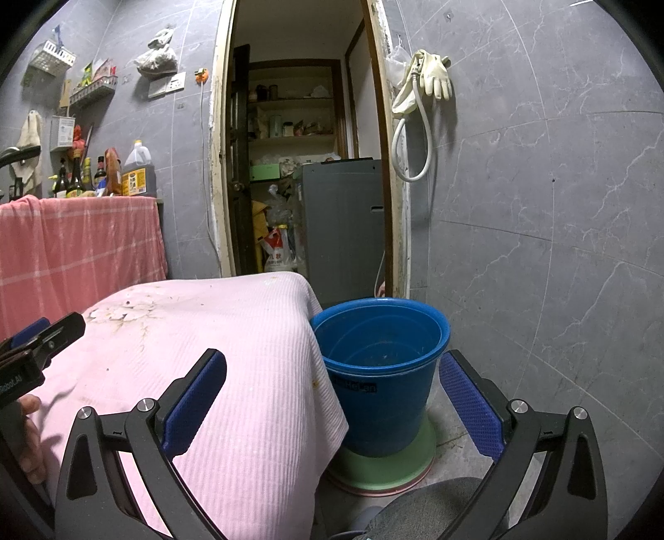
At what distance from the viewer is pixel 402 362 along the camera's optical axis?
564 mm

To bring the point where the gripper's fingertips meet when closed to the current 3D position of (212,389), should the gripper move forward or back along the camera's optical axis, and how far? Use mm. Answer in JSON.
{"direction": "back", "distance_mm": 40}

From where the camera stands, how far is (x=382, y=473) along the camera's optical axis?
44.7 centimetres

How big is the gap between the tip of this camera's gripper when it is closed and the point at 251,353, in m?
0.141

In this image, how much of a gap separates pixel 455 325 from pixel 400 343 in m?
0.440

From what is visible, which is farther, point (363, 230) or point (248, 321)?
point (363, 230)

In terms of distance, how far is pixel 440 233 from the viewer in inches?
36.19

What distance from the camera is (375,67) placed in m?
0.874

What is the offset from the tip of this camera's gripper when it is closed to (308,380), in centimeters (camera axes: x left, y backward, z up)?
(2.4, -13.4, -7.7)

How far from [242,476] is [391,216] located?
3.400 ft

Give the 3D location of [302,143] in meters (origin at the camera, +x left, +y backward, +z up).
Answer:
(0.233, -2.003, 1.164)

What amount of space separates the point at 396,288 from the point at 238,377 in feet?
3.143

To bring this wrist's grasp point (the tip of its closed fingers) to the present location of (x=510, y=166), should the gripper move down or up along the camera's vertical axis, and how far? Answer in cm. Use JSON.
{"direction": "up", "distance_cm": 33.1}

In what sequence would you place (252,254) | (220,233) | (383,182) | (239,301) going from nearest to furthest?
(239,301) → (220,233) → (383,182) → (252,254)

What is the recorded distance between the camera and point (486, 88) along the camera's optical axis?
1.591ft

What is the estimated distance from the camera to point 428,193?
957 millimetres

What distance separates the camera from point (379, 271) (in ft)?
4.653

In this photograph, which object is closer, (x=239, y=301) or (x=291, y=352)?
(x=291, y=352)

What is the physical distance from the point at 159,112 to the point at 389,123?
3.115ft

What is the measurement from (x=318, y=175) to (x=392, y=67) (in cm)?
65.6

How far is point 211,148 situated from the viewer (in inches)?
31.18

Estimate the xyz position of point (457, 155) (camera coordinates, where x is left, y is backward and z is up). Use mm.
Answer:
(-438, -719, 414)

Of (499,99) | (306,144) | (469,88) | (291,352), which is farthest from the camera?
(306,144)

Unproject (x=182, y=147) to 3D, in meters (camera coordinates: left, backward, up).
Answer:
(0.557, -0.758, 0.488)

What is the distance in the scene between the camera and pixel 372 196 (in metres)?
1.325

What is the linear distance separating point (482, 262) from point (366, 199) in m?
0.781

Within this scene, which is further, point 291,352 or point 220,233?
point 220,233
